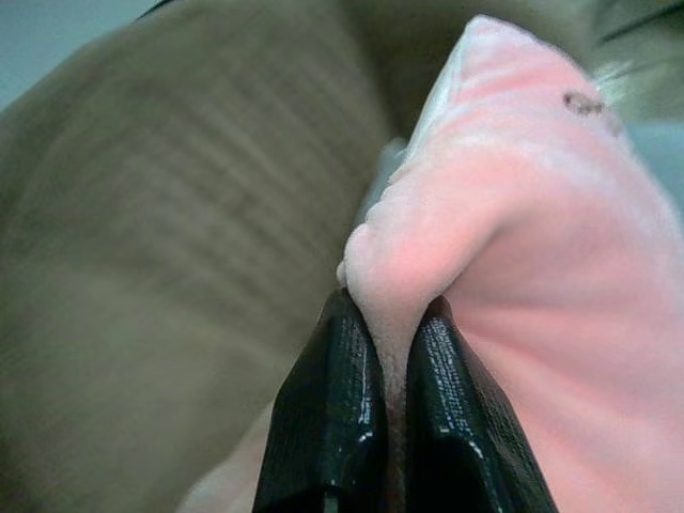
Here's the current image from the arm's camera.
Depth comparison of point x=527, y=362 and point x=201, y=254: the farther is point x=201, y=254.
From the camera's viewpoint, the farther of the pink pillow at x=512, y=258 and point x=66, y=206 is point x=66, y=206.
Along the depth axis, point x=504, y=106 lies beyond point x=379, y=352 by 7.2 centimetres.
The camera is separated from point x=640, y=286 by 11.7 centimetres.
Taking depth into account, the pink pillow at x=512, y=258 and point x=66, y=206 are 36.7 centimetres apart.
Along the camera's viewing axis, point x=418, y=263 is 7.8 centimetres out.
From point x=527, y=362 to point x=504, y=106 it is 8.6 centimetres.
